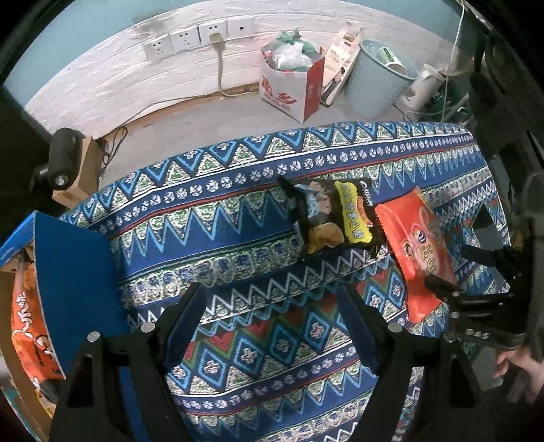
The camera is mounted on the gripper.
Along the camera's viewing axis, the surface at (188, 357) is 5.9 in out.
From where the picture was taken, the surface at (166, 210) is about 7.0 in away.
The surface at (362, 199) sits 7.4 in from the camera.
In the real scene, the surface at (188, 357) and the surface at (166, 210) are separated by 5.3 in, point to point.
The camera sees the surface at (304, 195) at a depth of 7.0 in.
